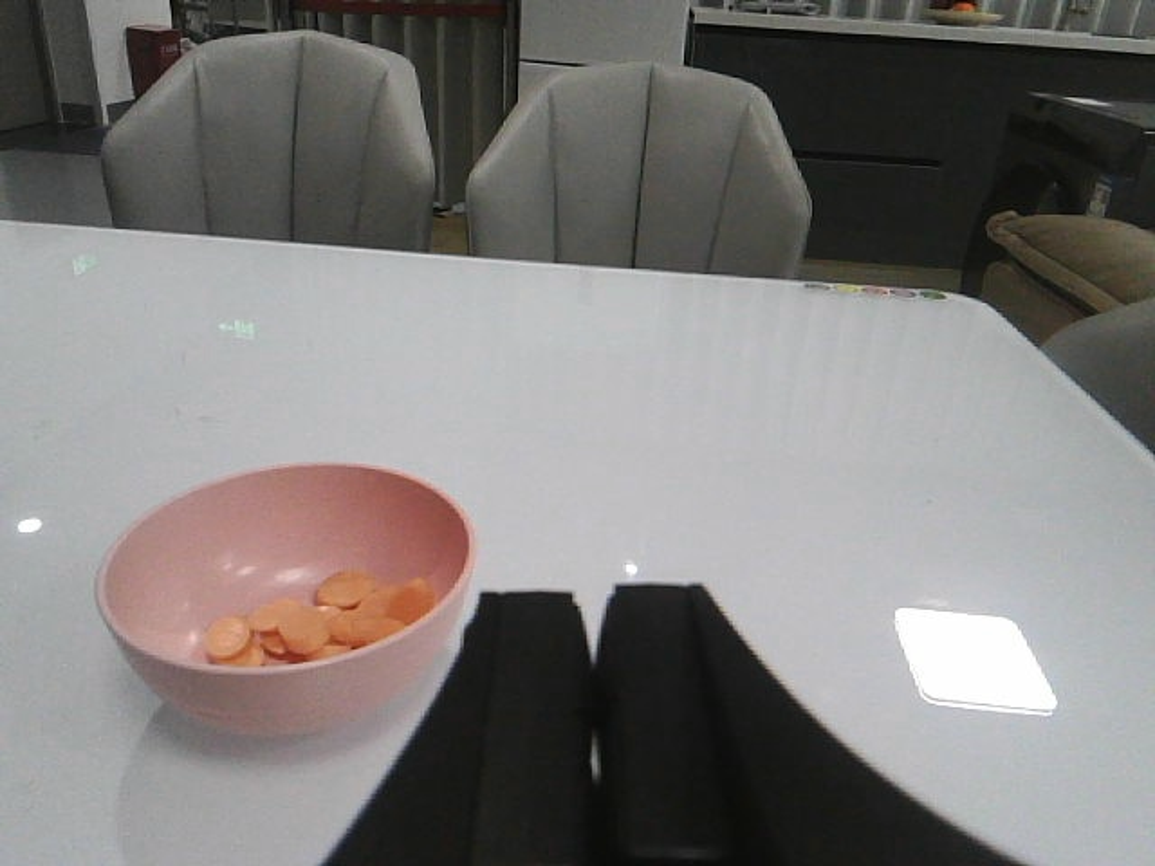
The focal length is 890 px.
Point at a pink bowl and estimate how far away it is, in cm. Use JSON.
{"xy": [249, 540], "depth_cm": 37.8}
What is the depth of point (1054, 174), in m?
1.839
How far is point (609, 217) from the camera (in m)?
1.326
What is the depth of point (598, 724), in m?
0.093
